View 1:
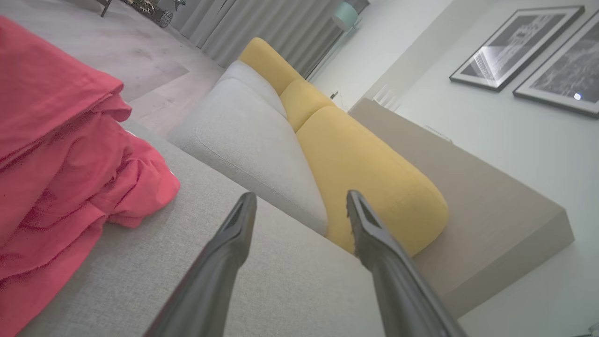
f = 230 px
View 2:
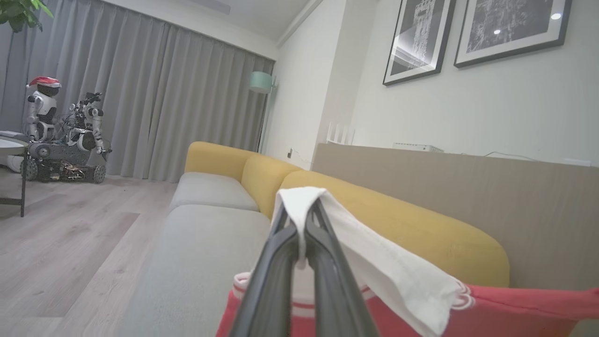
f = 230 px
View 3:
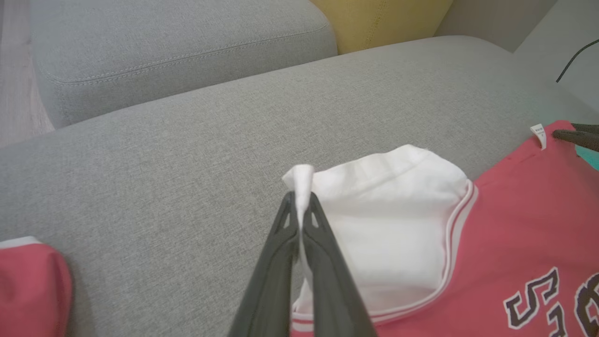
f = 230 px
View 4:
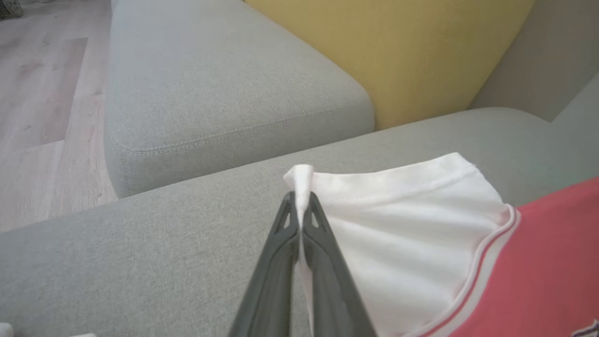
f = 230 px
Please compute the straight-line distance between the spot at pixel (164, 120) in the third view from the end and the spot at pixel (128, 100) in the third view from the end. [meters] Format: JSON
{"value_m": 0.465}

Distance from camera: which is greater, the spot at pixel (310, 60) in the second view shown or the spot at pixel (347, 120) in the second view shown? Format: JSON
{"value": "spot at pixel (310, 60) in the second view shown"}

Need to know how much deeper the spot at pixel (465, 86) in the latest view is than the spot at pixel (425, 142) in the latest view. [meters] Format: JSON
{"value_m": 0.204}

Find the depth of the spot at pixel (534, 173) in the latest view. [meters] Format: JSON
{"value_m": 0.317}

